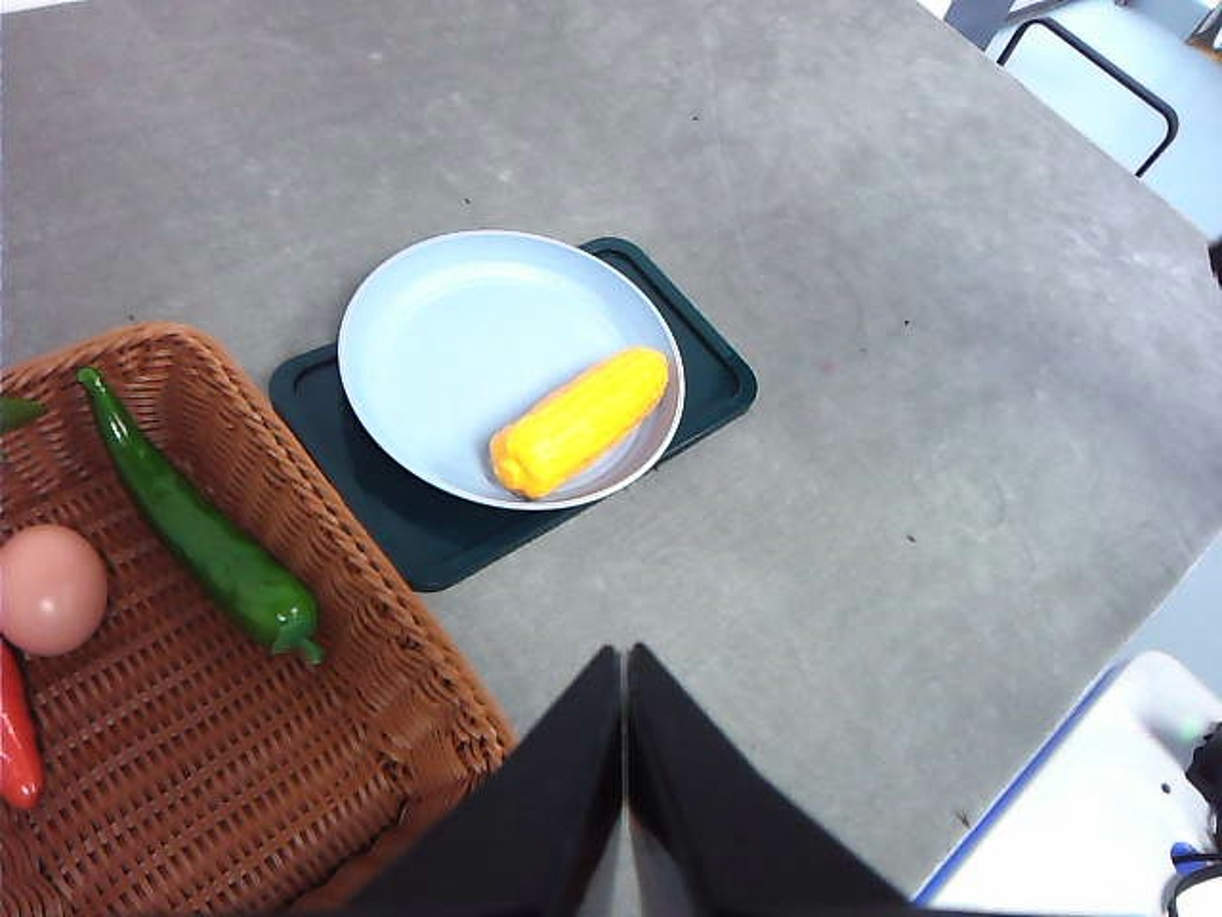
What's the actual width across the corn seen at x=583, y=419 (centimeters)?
4.7 cm.
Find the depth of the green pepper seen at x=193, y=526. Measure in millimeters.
405 mm.
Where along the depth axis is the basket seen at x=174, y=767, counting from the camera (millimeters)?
371 mm.
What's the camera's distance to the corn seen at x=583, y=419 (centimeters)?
50.4 cm.
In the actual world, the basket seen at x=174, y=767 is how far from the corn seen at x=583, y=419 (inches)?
10.4 in.
